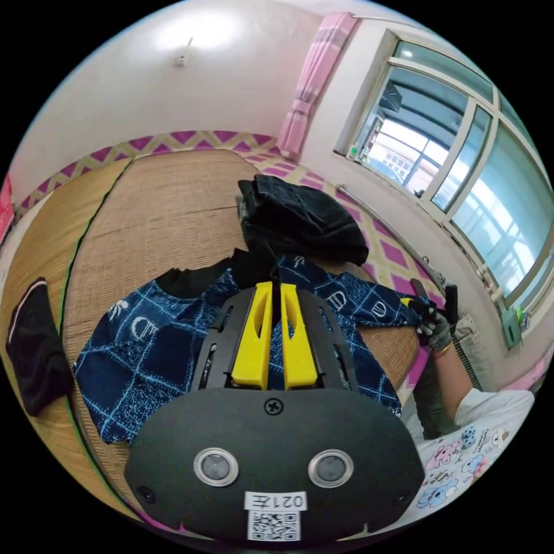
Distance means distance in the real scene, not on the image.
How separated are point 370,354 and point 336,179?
4.971 feet

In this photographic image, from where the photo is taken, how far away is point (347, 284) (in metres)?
0.510

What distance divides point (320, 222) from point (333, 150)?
1319mm

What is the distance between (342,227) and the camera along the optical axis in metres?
0.520

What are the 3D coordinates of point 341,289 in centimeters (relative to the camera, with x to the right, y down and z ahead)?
(20.4, 2.6, 49.5)

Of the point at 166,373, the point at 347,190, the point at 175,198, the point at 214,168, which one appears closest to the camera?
the point at 166,373

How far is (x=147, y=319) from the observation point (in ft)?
0.950

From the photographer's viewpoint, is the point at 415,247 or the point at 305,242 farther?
the point at 415,247

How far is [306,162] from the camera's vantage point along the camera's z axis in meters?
1.499

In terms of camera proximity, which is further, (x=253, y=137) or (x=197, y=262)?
(x=253, y=137)

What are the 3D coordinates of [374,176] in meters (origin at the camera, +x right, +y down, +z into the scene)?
(0.782, -0.860, 1.018)

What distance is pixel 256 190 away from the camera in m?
0.424

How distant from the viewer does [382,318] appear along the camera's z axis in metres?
0.466

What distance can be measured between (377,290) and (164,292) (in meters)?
0.697

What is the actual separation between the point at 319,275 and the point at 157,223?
604 millimetres

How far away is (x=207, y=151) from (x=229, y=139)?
1.203 feet

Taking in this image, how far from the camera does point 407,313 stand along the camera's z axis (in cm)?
51.3

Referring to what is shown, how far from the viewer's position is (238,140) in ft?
4.582

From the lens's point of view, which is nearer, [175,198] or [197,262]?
[197,262]

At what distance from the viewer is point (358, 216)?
1013 mm

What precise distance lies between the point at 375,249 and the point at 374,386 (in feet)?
2.321

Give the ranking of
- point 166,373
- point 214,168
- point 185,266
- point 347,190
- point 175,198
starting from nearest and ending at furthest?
point 166,373
point 185,266
point 175,198
point 214,168
point 347,190

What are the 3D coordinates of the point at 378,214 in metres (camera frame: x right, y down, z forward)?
(0.806, -0.543, 1.096)
